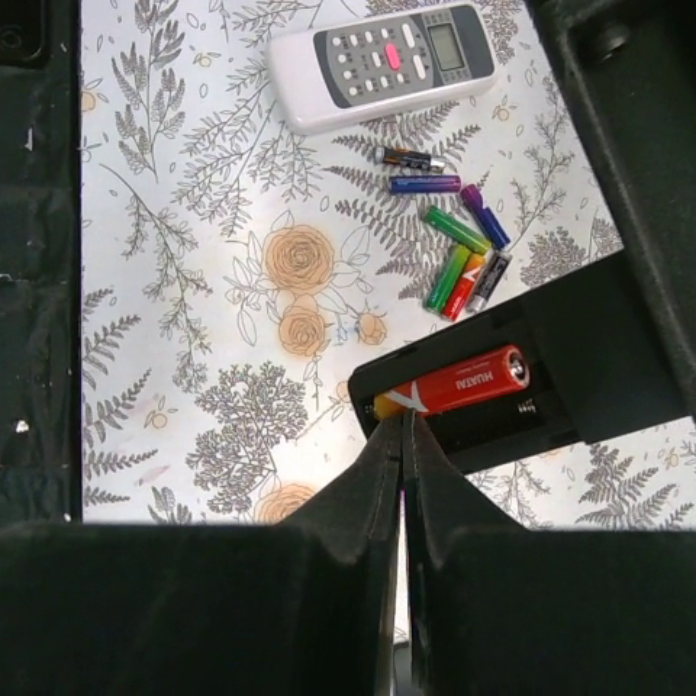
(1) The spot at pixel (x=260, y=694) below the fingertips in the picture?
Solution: Yes.
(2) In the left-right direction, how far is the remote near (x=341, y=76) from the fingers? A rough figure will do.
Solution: Estimate: 0.04 m to the left.
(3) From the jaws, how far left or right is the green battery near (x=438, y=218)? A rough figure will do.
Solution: Maybe 0.02 m to the right.
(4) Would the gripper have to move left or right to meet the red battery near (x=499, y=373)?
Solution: Hmm, right.
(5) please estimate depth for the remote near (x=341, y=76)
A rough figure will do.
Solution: Roughly 0.32 m from the viewpoint.
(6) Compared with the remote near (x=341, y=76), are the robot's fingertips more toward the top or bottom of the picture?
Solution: The robot's fingertips are closer to the bottom edge than the remote near (x=341, y=76).
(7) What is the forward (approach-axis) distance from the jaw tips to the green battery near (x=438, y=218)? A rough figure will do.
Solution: 0.20 m from the fingertips.
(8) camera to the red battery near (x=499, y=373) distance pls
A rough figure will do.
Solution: Estimated at 0.13 m.
